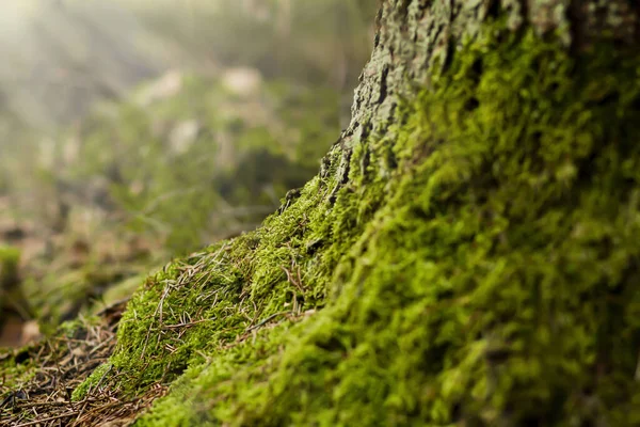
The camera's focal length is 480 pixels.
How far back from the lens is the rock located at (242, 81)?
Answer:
That's 94.9 in.
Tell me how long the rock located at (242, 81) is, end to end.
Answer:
About 7.9 in.
